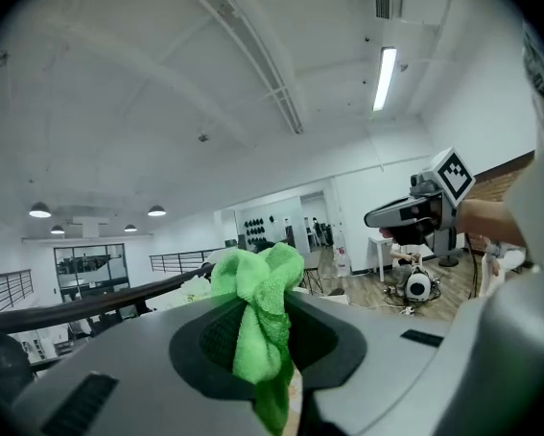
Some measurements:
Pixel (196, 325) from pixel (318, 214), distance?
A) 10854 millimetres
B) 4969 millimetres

B) 4969 millimetres

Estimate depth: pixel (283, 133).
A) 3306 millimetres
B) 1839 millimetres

A) 3306 millimetres

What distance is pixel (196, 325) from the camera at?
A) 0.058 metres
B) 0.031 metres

A) 0.058 metres

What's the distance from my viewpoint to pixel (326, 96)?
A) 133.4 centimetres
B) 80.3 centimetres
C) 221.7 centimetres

C) 221.7 centimetres

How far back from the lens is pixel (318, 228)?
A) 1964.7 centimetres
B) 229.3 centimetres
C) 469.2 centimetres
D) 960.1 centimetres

C) 469.2 centimetres

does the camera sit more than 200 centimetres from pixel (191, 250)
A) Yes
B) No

A) Yes

